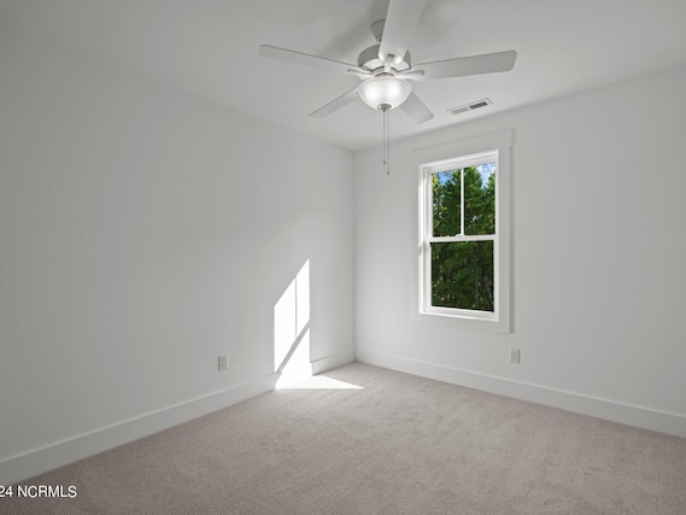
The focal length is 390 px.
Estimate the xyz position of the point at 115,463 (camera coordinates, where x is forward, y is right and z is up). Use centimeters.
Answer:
(233, -134, -121)

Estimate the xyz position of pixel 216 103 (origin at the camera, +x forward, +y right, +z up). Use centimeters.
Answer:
(312, -100, 123)

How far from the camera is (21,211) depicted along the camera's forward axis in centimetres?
221

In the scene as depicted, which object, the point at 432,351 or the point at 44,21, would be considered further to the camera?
the point at 432,351

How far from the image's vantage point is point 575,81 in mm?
2688

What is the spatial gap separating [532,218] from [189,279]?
2.76 metres

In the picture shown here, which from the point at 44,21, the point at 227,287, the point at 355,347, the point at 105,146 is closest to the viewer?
the point at 44,21

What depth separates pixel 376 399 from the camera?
10.7 ft

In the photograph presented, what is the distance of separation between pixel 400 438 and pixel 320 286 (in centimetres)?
185

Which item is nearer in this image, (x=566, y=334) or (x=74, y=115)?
(x=74, y=115)

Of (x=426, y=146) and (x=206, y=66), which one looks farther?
(x=426, y=146)

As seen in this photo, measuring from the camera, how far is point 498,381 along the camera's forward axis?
10.9ft

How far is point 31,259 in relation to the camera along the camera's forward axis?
2243mm

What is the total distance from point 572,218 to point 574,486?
72.8 inches

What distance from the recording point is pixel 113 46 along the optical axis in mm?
2327

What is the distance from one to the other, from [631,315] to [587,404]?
29.3 inches

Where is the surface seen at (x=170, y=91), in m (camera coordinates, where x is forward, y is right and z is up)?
(2.87, -1.25, 1.21)

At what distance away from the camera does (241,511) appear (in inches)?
73.8

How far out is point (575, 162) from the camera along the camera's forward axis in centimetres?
290

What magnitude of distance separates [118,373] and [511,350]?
298cm

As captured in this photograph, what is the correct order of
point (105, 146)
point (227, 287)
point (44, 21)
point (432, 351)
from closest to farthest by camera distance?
point (44, 21) < point (105, 146) < point (227, 287) < point (432, 351)

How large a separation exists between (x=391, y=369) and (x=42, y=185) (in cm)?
329

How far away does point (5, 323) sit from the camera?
2156 mm
